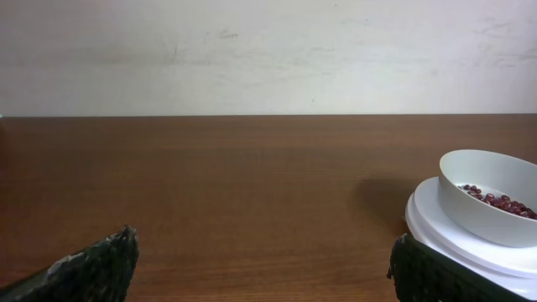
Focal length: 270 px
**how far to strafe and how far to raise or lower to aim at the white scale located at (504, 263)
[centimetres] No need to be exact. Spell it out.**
Right: twenty-two centimetres, down: thirteen centimetres.

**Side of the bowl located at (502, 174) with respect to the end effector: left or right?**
Right.

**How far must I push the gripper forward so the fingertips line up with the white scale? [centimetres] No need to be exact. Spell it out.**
Eleven centimetres.

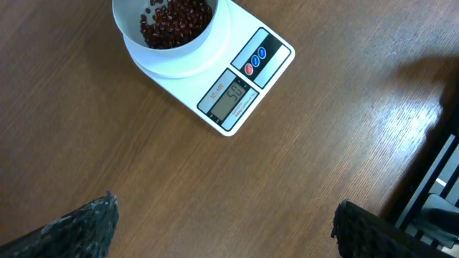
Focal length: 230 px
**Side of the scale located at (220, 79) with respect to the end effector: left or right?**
Left.

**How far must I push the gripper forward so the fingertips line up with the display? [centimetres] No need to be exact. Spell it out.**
Twenty-three centimetres.

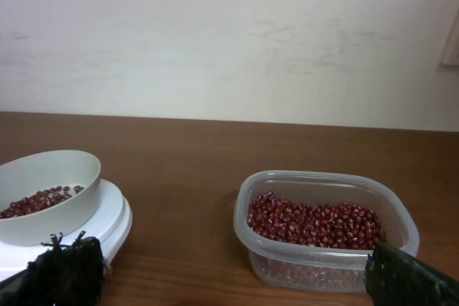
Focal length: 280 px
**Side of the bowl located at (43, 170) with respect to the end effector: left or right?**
Left.

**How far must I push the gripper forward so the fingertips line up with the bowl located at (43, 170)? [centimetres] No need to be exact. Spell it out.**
Twenty-one centimetres.

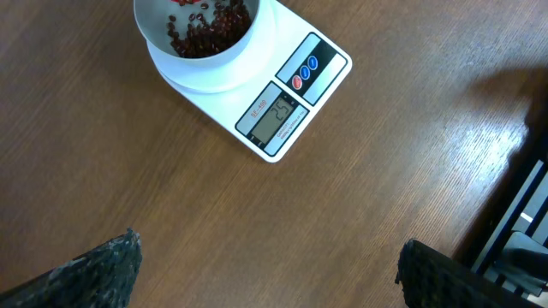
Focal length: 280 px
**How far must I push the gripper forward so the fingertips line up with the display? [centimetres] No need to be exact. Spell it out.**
Twenty-three centimetres.

